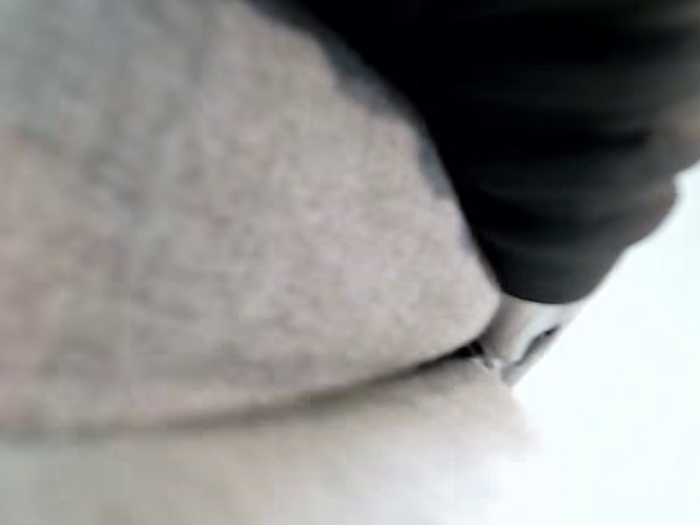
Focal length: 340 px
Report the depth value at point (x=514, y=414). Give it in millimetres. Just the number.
83
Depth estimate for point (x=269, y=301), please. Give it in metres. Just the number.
0.075
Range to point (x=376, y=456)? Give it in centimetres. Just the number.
5.9
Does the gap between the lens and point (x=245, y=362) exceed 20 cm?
No
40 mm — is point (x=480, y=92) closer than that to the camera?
No
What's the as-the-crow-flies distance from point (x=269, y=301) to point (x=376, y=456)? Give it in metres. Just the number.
0.038
